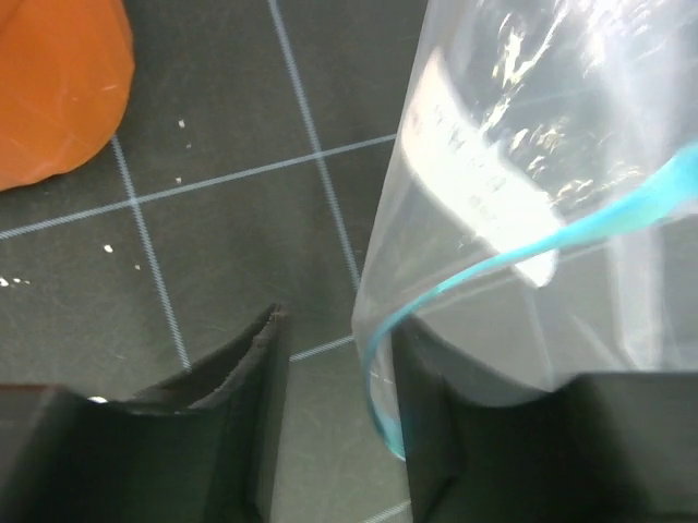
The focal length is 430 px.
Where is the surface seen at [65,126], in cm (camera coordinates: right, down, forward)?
(-11.0, -5.3, 16.4)

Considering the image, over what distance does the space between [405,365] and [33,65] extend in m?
0.135

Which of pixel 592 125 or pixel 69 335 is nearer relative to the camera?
pixel 69 335

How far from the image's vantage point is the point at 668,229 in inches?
11.87

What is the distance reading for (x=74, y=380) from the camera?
21.6 cm

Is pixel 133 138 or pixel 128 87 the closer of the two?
pixel 128 87

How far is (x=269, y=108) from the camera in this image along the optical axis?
24.4cm

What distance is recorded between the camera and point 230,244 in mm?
237

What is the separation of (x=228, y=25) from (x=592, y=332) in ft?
0.975

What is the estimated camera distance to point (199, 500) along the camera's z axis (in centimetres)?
6.2

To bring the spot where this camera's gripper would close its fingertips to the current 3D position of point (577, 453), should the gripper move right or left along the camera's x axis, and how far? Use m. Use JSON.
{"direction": "right", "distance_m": 0.023}

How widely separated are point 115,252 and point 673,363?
1.202 feet

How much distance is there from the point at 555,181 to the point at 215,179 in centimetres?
21.7

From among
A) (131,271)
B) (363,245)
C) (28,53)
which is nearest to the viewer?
(28,53)

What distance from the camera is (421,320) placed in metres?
0.255

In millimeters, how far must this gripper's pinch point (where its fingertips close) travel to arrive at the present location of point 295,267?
101

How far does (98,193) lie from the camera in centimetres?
22.1

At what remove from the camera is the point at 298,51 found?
0.815 feet

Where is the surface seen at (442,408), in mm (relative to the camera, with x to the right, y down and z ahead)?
(15, 23, 68)

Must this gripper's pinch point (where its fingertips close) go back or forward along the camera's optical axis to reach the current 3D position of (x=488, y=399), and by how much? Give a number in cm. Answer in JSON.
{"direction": "back", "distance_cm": 7.9}

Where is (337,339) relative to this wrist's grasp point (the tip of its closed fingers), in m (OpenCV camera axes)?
(-0.004, 0.026, 0.100)

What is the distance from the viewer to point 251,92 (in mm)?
241

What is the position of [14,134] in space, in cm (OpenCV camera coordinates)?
(-11.4, -4.4, 14.3)

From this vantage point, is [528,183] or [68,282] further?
[528,183]

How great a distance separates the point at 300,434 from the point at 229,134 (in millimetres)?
174

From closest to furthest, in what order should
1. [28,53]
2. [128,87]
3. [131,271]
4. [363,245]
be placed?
[28,53] → [128,87] → [131,271] → [363,245]

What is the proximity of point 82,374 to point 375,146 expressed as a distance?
7.99 inches
